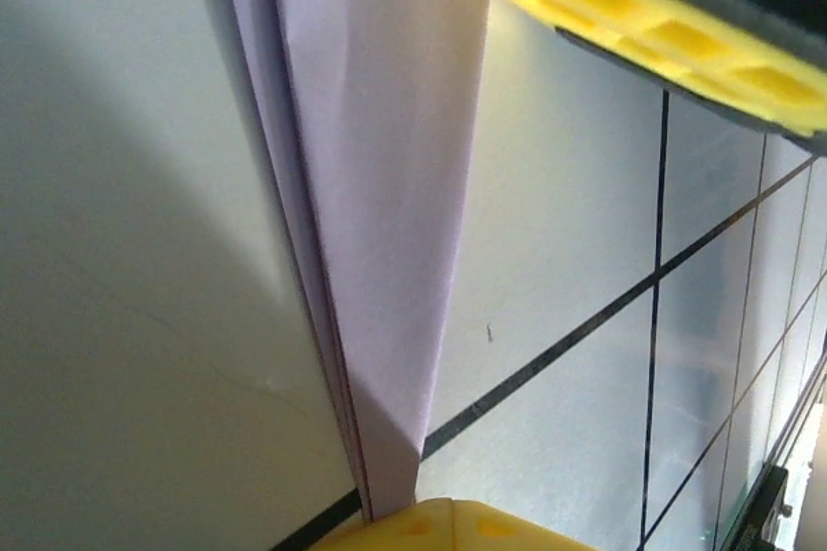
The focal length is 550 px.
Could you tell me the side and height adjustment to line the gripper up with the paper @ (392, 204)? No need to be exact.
left: 1 cm / up: 5 cm
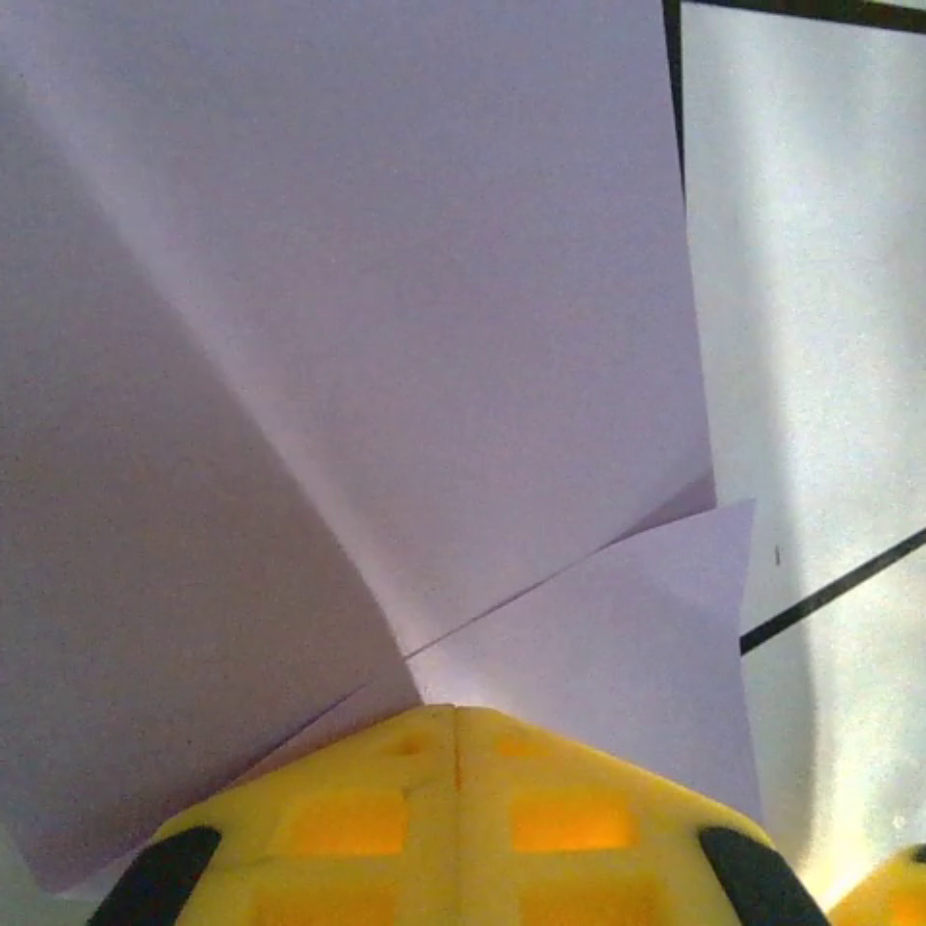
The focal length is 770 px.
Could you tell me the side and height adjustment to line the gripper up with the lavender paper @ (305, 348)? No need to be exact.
left: 1 cm / up: 5 cm
